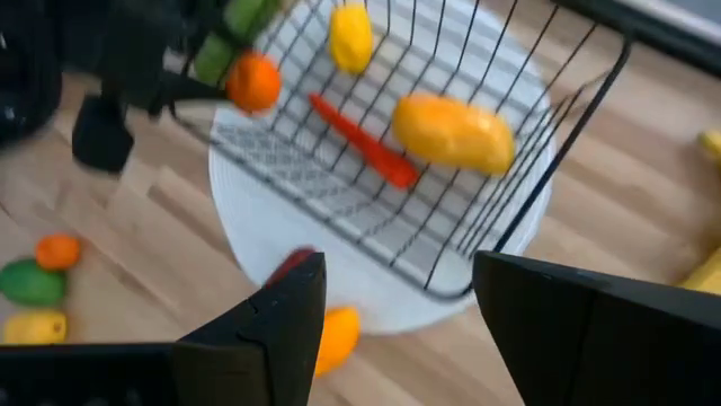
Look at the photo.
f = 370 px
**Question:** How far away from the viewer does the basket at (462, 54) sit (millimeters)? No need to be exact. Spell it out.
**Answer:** Three hundred fifty-nine millimetres.

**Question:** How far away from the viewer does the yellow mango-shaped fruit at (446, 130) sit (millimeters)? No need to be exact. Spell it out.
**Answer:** Three hundred twenty-three millimetres.

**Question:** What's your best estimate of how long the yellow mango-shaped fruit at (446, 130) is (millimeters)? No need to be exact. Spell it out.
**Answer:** One hundred eleven millimetres.

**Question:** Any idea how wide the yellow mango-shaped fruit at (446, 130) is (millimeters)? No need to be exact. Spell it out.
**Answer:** Fifty-seven millimetres.

